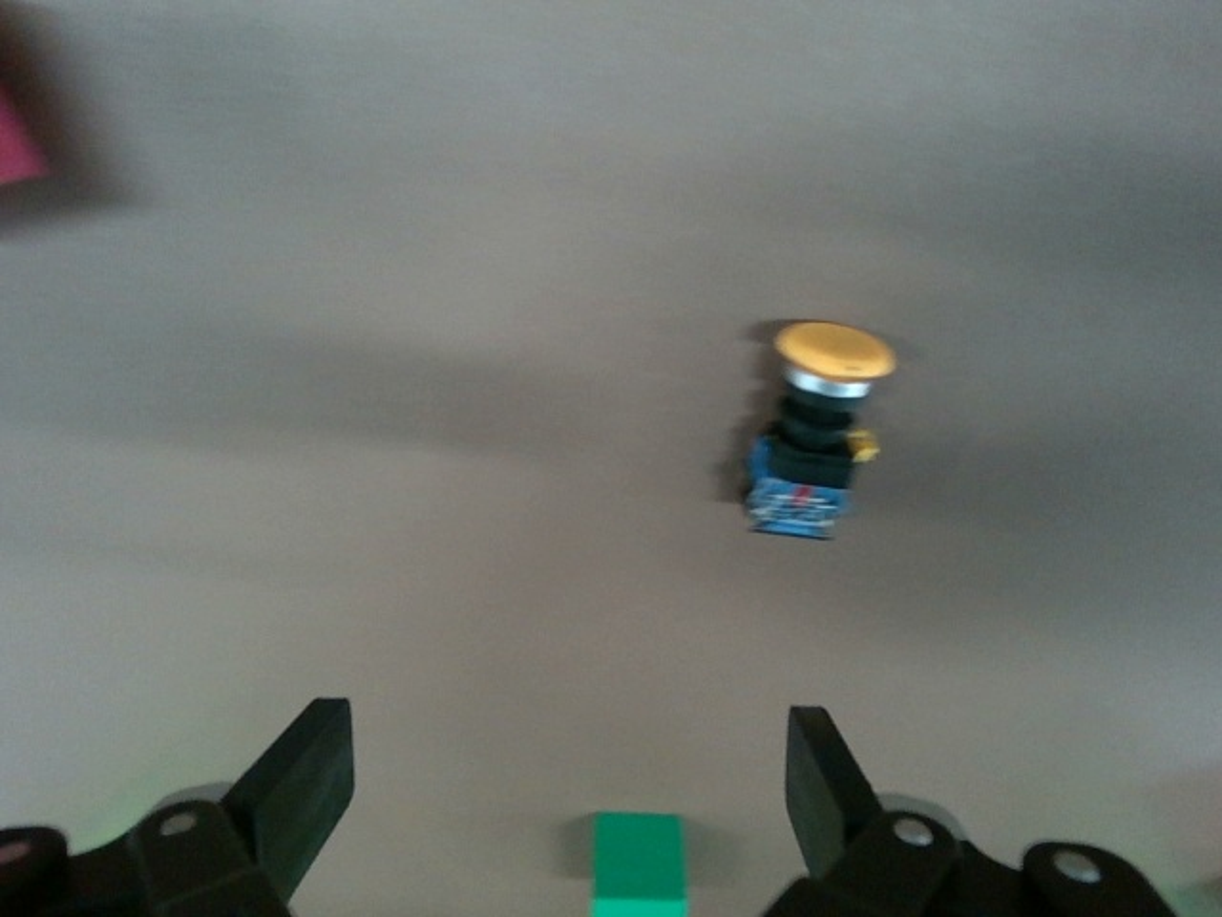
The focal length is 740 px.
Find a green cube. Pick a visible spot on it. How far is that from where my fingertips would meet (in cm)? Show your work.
Where the fingertips would meet: at (570, 746), depth: about 16.4 cm
Green cube: at (638, 849), depth: about 40.1 cm
Forward = object depth - fingertip depth = 40.1 - 16.4 = 23.7 cm
Right of the fingertips: about 2.2 cm
Down from the fingertips: about 14.6 cm
Distance = sqrt(forward^2 + right^2 + down^2) = sqrt(23.7^2 + 2.2^2 + 14.6^2) = 27.9 cm
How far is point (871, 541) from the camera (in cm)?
32.5
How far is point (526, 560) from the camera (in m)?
0.33
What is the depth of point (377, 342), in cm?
28.3
